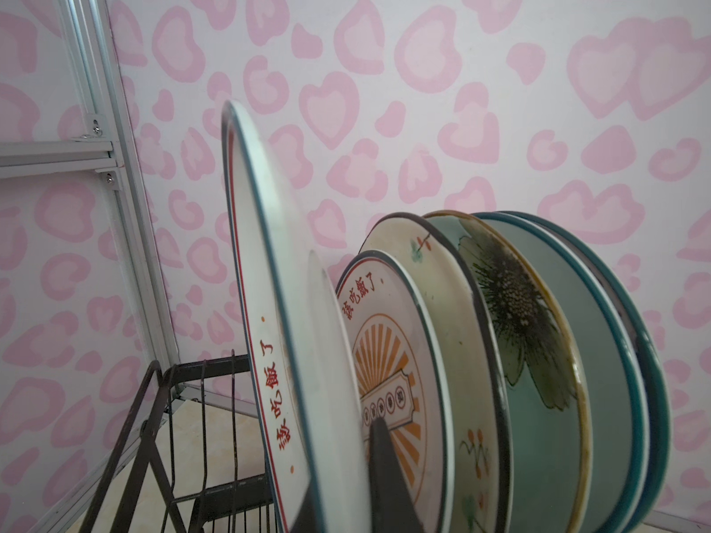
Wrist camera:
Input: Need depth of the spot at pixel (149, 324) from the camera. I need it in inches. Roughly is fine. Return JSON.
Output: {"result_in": 20}
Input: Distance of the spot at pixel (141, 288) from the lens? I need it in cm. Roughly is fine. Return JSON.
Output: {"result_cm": 47}
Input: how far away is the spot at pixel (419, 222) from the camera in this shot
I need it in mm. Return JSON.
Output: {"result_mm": 156}
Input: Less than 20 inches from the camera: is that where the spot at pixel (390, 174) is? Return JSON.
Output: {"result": true}
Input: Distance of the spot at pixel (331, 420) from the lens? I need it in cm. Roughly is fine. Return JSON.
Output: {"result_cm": 7}
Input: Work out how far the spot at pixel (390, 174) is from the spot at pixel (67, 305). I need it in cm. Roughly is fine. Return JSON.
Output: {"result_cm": 46}
